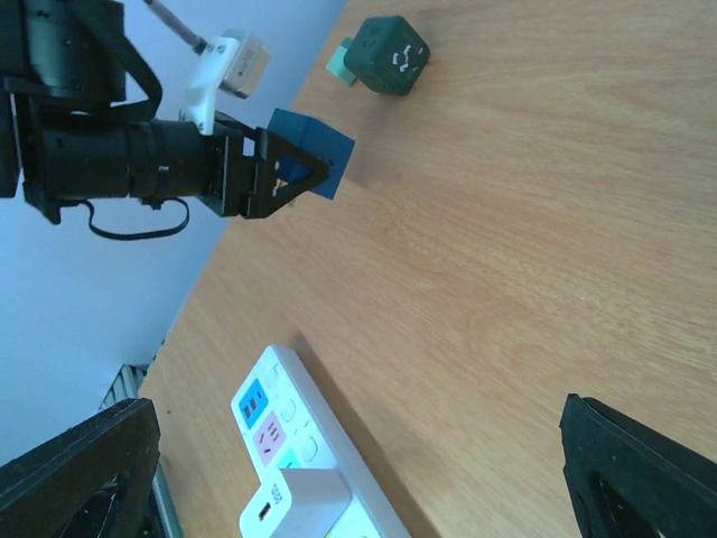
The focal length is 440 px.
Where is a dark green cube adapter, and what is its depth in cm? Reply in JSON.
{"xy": [387, 55], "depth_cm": 41.7}
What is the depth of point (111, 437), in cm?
7.8
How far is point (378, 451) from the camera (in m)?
0.325
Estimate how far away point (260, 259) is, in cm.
53.8
